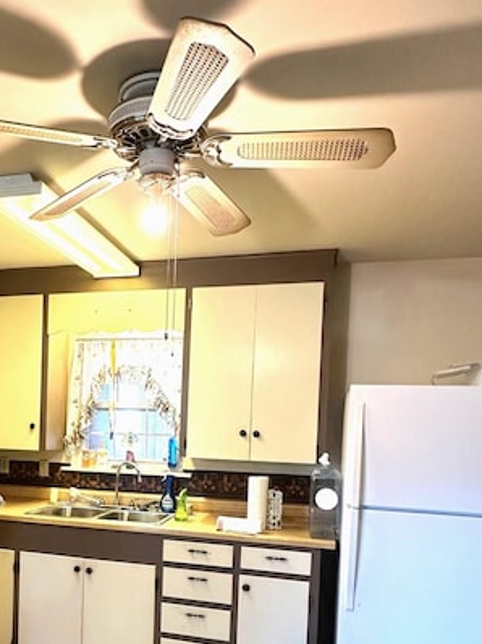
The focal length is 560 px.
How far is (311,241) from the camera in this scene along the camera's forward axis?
322cm

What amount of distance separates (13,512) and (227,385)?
4.75ft

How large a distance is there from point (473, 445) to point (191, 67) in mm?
1997

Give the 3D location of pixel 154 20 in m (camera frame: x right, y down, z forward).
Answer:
(-0.23, -0.68, 1.51)

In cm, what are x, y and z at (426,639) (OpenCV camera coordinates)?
(82, 142, 245)

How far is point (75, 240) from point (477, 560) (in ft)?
7.65

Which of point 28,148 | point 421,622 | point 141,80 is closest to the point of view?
point 141,80

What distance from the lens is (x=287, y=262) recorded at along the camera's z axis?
132 inches

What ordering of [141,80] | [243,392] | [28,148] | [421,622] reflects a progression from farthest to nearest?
[243,392] → [421,622] → [28,148] → [141,80]

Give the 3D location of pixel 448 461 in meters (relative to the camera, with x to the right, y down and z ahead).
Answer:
(0.88, 0.64, 2.59)

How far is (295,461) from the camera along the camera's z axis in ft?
10.3

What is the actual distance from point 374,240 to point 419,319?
2.13 feet

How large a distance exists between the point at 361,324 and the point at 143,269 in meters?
1.34

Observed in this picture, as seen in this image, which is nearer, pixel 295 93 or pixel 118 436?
pixel 295 93

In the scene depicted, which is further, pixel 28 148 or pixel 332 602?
pixel 332 602

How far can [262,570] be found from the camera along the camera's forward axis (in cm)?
267

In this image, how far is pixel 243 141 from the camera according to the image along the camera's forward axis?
1.62 meters

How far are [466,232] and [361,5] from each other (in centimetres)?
182

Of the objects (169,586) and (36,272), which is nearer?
(169,586)

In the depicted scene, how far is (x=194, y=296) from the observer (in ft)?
11.1

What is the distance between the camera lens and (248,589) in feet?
8.71

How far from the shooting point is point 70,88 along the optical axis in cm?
175

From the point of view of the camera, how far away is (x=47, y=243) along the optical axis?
2.77m
